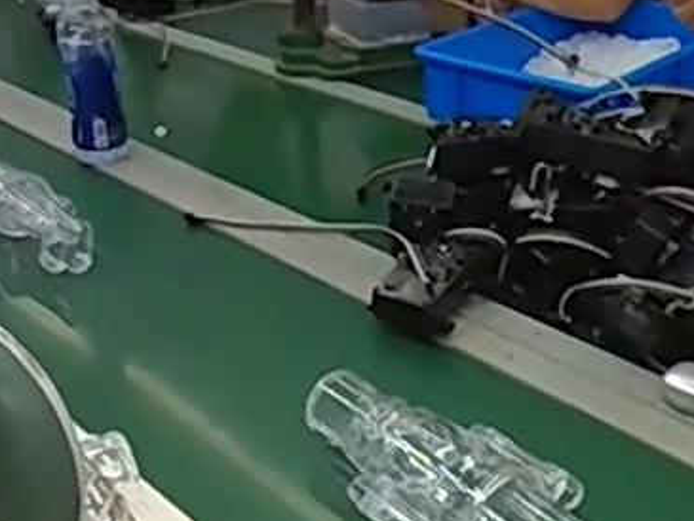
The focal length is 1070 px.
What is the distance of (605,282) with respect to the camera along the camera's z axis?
93.2cm

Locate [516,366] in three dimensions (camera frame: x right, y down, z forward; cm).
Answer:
(13.9, 8.8, 91.2)

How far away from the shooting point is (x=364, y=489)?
70.8 cm

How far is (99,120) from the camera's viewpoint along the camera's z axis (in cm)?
129.7

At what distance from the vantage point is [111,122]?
1303mm

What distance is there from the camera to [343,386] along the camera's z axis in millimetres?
791

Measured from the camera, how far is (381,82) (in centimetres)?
162.8

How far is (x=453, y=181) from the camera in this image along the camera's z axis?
1.038m

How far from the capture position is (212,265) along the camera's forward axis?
115.0cm

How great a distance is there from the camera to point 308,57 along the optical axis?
5.220 ft
